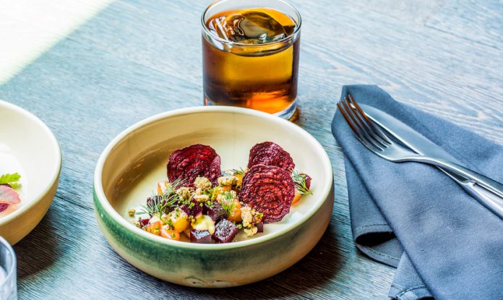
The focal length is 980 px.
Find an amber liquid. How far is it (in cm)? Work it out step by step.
Pixel: (252, 71)
Edges: (203, 76), (298, 65)
Apparent span = √((298 − 203)² + (76 − 65)²) = 96 px
Physical span ≈ 8.1 cm
Depth = focal length × physical span / apparent span = 980 × 8.1 / 96 = 82.7 cm
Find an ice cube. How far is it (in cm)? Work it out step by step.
Pixel: (250, 27)
Edges: (209, 24), (292, 30)
Apparent span = √((292 − 209)² + (30 − 24)²) = 83 px
Physical span ≈ 7.1 cm
Depth = focal length × physical span / apparent span = 980 × 7.1 / 83 = 83.8 cm
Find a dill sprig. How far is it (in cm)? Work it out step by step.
Pixel: (162, 200)
Edges: (136, 214), (184, 180)
Apparent span = √((184 − 136)² + (214 − 180)²) = 59 px
Physical span ≈ 4.3 cm
Depth = focal length × physical span / apparent span = 980 × 4.3 / 59 = 71.4 cm
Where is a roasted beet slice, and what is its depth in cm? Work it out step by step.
Pixel: (268, 191)
Edges: (251, 168), (285, 214)
Apparent span = √((285 − 251)² + (214 − 168)²) = 57 px
Physical span ≈ 4.3 cm
Depth = focal length × physical span / apparent span = 980 × 4.3 / 57 = 73.9 cm
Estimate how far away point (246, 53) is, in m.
0.81
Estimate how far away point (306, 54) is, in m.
0.97
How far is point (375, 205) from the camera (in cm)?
76.8
